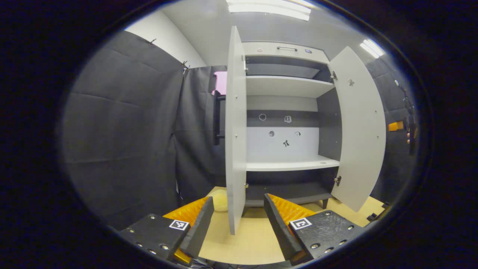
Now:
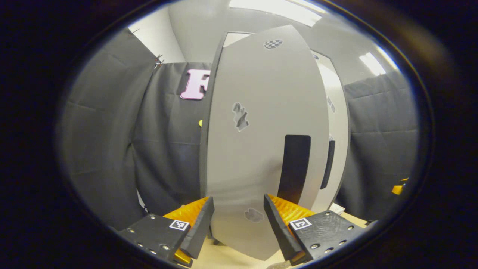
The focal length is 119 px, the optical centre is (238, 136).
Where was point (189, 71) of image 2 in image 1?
[215, 73]
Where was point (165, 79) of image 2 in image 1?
[195, 80]
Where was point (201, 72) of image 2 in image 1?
[224, 73]
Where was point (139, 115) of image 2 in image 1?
[177, 111]
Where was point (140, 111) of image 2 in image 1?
[178, 108]
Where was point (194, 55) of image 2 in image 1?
[213, 59]
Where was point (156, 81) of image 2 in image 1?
[188, 83]
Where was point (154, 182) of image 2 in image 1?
[192, 165]
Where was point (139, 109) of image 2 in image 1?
[177, 106]
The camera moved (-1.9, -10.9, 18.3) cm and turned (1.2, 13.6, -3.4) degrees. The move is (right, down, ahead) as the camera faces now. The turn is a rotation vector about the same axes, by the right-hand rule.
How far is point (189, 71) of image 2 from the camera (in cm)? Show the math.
Match in image 1: (215, 73)
Lens distortion: too large to triangulate
Estimated depth: about 82.6 cm
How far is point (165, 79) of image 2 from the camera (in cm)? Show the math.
Match in image 1: (195, 80)
Lens distortion: too large to triangulate
Estimated depth: about 76.2 cm
